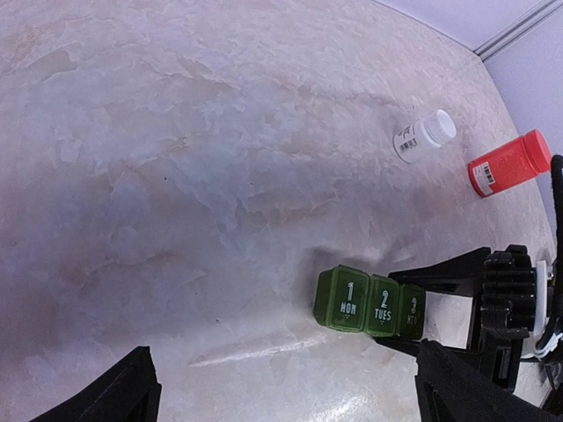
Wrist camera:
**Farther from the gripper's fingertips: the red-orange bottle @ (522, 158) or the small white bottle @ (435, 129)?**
the red-orange bottle

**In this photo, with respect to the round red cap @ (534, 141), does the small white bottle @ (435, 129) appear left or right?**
left

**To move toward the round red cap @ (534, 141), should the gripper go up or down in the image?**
up

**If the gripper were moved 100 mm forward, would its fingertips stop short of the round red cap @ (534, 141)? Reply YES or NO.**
YES

